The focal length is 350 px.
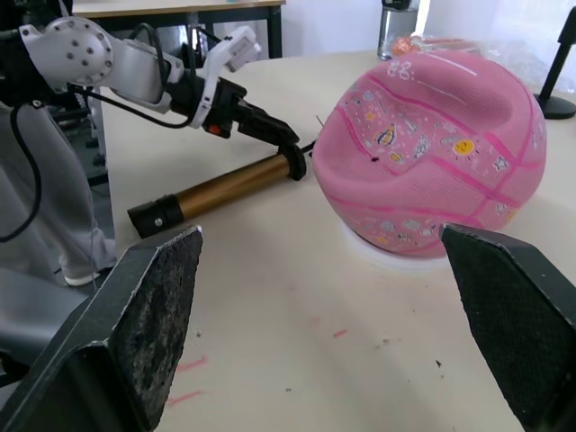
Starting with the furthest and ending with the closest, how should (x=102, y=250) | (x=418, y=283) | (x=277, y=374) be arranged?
(x=102, y=250) → (x=418, y=283) → (x=277, y=374)

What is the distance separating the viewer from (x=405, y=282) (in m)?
0.284

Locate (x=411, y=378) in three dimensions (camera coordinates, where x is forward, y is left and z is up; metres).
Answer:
(0.218, -0.077, -0.103)

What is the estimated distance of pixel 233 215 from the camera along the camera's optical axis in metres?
0.360

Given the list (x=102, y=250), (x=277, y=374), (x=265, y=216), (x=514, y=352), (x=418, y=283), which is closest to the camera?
(x=514, y=352)

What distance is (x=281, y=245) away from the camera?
1.053ft

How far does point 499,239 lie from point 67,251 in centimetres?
118.9

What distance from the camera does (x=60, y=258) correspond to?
104.8 cm

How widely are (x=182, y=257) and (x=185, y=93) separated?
1.027ft

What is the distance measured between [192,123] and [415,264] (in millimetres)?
259

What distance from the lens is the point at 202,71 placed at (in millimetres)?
378

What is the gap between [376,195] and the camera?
0.772 ft

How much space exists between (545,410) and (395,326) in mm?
196

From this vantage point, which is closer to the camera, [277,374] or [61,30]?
[277,374]

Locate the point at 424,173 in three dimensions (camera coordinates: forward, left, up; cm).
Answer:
(21.7, -8.4, 2.4)

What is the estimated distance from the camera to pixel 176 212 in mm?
335

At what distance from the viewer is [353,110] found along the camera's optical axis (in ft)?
1.013

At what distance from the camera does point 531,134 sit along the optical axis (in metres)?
0.215

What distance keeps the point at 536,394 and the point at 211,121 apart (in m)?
0.364

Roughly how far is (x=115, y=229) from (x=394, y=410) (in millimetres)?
290

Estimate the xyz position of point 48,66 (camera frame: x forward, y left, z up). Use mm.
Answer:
(307, 211, 128)

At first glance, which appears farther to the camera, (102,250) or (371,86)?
(102,250)
